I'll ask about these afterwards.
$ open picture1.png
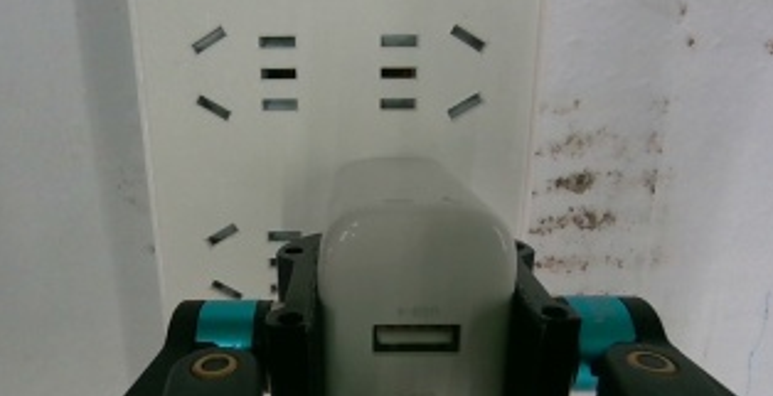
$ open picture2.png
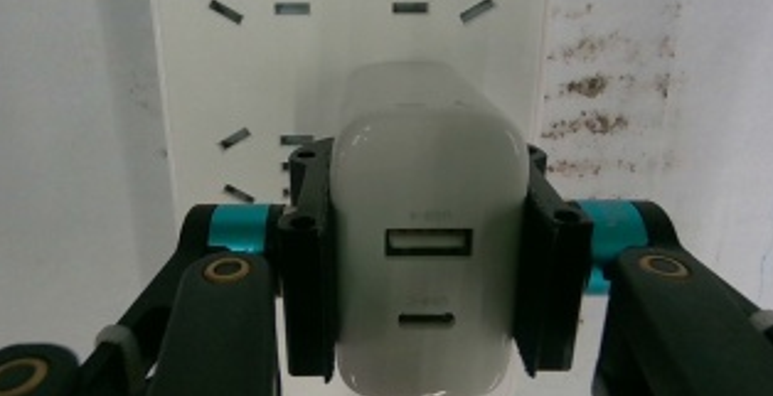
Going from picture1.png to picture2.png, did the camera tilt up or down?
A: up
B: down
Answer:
B: down
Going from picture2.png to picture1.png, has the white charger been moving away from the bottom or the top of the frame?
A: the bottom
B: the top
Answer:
B: the top
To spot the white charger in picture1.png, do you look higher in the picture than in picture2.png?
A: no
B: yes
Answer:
A: no
